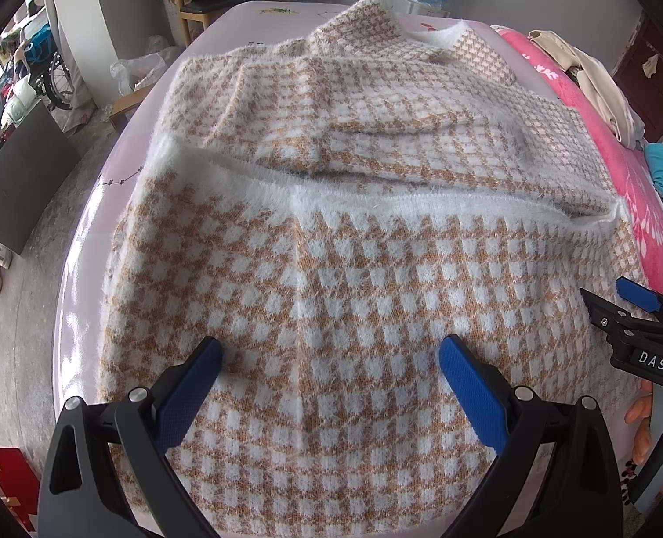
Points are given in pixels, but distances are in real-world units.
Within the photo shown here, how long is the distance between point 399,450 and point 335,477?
0.099ft

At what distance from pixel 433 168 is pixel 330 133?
59mm

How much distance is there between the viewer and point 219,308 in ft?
0.370

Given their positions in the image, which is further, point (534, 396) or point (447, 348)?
point (447, 348)

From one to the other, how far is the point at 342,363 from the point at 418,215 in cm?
7.5

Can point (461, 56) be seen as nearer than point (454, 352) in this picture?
No

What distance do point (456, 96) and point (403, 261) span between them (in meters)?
0.150

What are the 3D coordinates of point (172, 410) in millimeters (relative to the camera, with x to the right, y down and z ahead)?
(-49, 44, 65)

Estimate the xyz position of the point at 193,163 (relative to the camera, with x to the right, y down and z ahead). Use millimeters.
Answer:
(-66, -51, 111)

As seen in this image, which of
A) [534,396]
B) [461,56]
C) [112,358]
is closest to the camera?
[534,396]

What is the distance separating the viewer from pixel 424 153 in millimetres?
137

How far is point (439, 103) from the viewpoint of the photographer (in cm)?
14.9

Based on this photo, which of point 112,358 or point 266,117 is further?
point 266,117

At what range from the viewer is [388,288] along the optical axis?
0.115 metres

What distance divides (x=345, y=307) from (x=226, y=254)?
0.059 m

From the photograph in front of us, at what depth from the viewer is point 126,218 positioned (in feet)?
0.366

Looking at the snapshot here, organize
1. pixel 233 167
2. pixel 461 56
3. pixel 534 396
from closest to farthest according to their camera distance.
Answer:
pixel 534 396
pixel 233 167
pixel 461 56

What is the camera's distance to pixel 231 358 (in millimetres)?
108

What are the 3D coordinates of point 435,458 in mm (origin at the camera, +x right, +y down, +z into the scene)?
(47, 86, 94)

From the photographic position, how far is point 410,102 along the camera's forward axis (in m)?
0.152

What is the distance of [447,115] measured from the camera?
0.472 ft

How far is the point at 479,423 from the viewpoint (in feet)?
0.225

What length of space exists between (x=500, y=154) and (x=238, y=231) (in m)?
0.160
